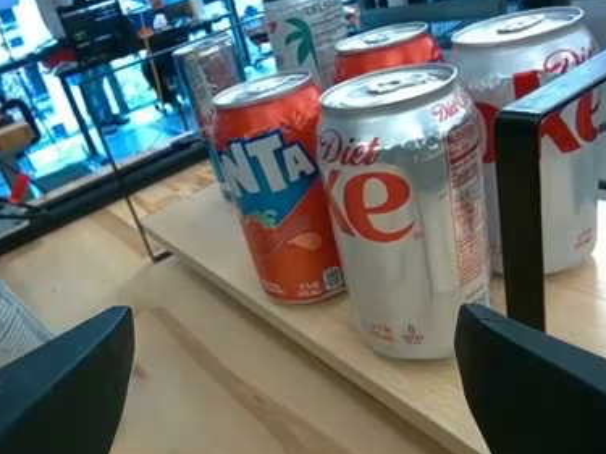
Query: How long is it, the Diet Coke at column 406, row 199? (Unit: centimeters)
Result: 13.2 centimeters, roughly.
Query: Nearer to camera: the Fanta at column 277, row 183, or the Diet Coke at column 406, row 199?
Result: The Diet Coke is closest.
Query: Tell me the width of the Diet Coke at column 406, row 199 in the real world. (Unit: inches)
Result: 2.5 inches wide.
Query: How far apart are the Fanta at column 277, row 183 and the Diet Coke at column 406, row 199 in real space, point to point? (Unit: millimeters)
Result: 85 millimeters
